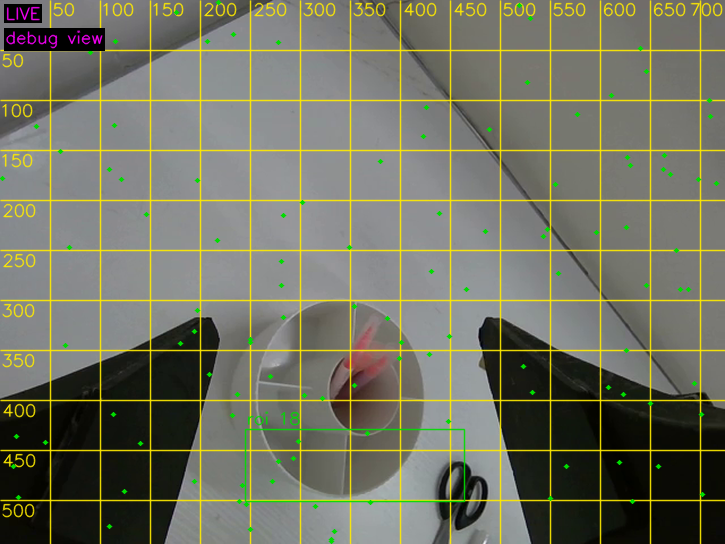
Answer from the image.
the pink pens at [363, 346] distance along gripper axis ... 7.5 centimetres.
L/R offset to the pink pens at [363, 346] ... Right by 0.4 centimetres.
